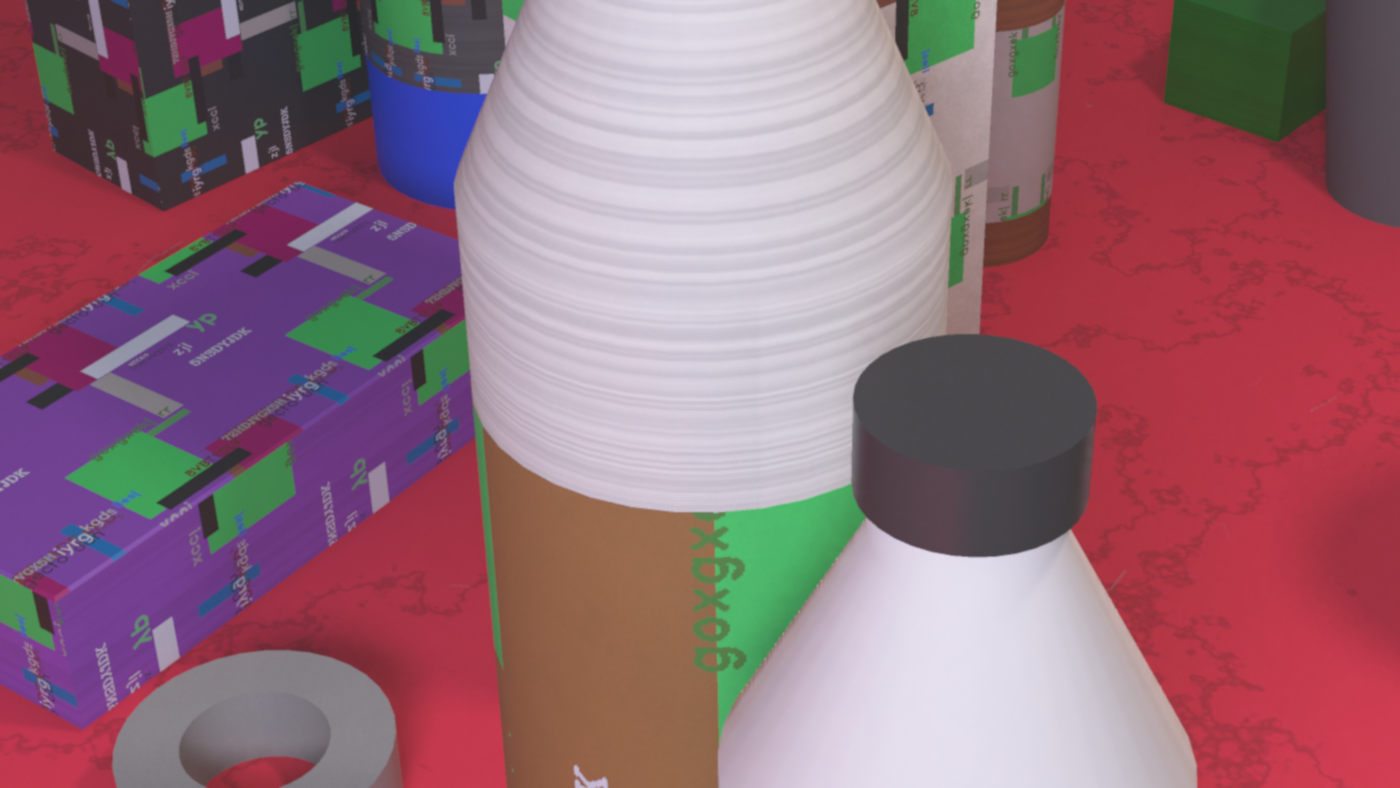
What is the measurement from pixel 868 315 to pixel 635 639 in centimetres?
6.5

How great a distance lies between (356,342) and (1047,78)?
8.31 inches

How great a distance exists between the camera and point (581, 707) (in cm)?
38.7

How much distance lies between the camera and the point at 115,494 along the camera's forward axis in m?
0.55

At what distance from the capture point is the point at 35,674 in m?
0.54

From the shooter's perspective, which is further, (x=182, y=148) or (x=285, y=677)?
(x=182, y=148)

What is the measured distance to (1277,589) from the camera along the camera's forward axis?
57.6cm

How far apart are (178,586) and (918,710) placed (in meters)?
0.29

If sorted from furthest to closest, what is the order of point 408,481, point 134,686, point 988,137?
point 408,481, point 134,686, point 988,137

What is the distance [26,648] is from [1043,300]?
0.985ft

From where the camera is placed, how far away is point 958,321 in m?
0.52

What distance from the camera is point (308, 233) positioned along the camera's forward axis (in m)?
0.65

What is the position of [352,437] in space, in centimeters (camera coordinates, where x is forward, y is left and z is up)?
(59.0, 8.5, -1.1)

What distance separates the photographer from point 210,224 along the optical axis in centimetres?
73.2

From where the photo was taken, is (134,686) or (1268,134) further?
(1268,134)

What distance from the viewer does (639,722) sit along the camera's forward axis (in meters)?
0.38

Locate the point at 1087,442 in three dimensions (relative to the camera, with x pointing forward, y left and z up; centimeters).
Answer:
(29.2, -4.7, -0.6)
